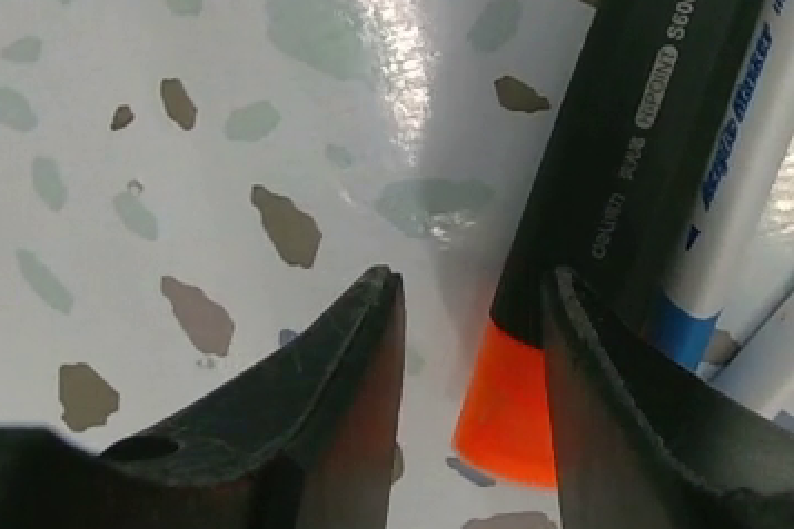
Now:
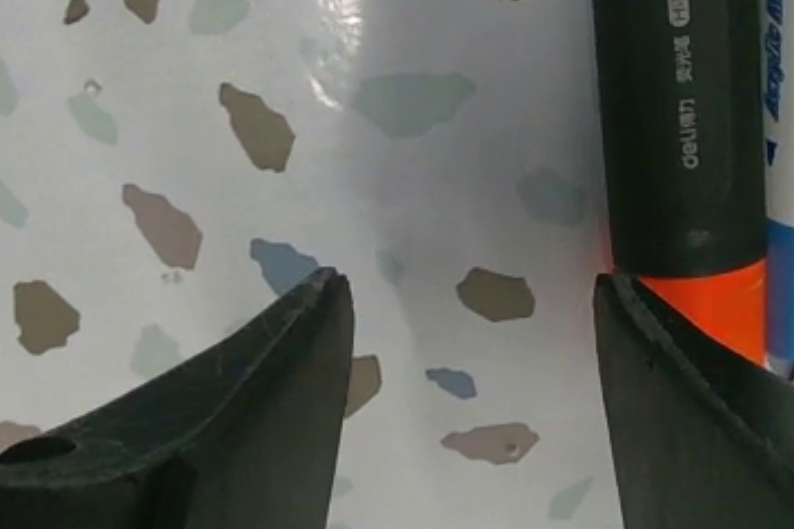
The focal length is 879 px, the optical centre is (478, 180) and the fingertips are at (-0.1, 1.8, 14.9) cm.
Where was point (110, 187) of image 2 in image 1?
[150, 279]
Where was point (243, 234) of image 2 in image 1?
[273, 325]
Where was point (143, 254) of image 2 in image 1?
[179, 341]
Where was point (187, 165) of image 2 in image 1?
[222, 260]
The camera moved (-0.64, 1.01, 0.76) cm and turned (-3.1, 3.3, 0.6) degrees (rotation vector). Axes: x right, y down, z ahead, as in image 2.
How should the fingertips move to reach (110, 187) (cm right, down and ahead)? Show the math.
Same point in image 1: (150, 279)
Lens distortion: small
Corrected for the turn = (150, 279) rotated by (3.1, -3.3, -0.6) degrees = (94, 237)
Disparity in y = 237 − 187 = 50 px
Pixels from centre = 237 − 180 = 57 px
Depth = (focal length × move down − pixels from centre × move ahead) ÷ disparity = (879 × 1.01 − 57 × 0.76) ÷ 50 = (887.79 − 43.32) ÷ 50 = 844.47 ÷ 50 = 16.9 cm
Right of the camera = (x − centre x) × depth ÷ focal length = (110 − 478) × 16.9 ÷ 879 = -7.1 cm
Down from the camera = (y − centre y) × depth ÷ focal length = (187 − 180) × 16.9 ÷ 879 = 0.1 cm
Offset = (right, down, depth) − fingertips = (-7.1, 0.1, 16.9) − (-0.1, 1.8, 14.9) = (-7.0, -1.7, 2.0) cm
Between the fingers? no
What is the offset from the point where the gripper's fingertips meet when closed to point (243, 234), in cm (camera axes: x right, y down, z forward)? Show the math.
Same point in image 1: (273, 325)
Lens distortion: small
Corrected for the turn = (273, 325) rotated by (3.1, -3.3, -0.6) degrees = (222, 281)
Disparity in y = 281 − 234 = 47 px
Pixels from centre = 281 − 180 = 101 px
Depth = (focal length × move down − pixels from centre × move ahead) ÷ disparity = (879 × 1.01 − 101 × 0.76) ÷ 47 = (887.79 − 76.76) ÷ 47 = 811.03 ÷ 47 = 17.3 cm
Right of the camera = (x − centre x) × depth ÷ focal length = (243 − 478) × 17.3 ÷ 879 = -4.6 cm
Down from the camera = (y − centre y) × depth ÷ focal length = (234 − 180) × 17.3 ÷ 879 = 1.1 cm
Offset = (right, down, depth) − fingertips = (-4.6, 1.1, 17.3) − (-0.1, 1.8, 14.9) = (-4.5, -0.7, 2.4) cm
Between the fingers? no
